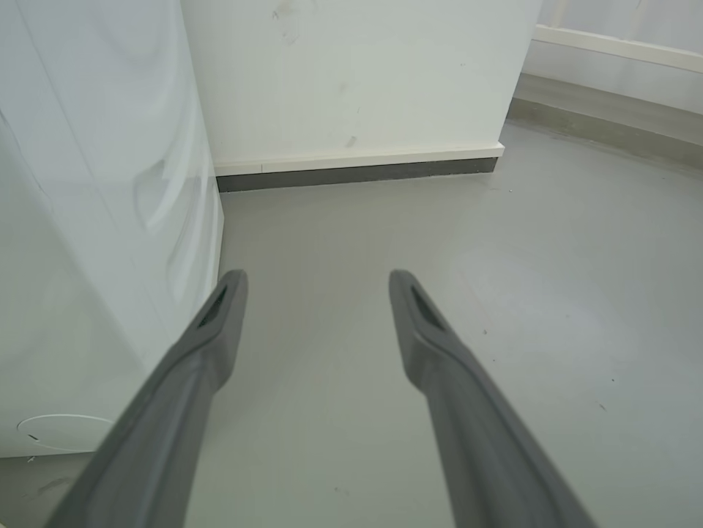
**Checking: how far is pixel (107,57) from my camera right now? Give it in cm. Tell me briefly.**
The depth of pixel (107,57) is 25.4 cm.

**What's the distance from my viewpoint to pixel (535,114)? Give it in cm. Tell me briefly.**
The range from the camera to pixel (535,114) is 120.6 cm.

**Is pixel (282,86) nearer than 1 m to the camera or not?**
Yes.

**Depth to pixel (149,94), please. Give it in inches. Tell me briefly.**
Seen from the camera, pixel (149,94) lies at a depth of 13.6 in.

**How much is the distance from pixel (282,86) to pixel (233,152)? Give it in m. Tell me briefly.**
The estimated distance from pixel (233,152) to pixel (282,86) is 0.184 m.

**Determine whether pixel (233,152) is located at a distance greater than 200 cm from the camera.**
No.

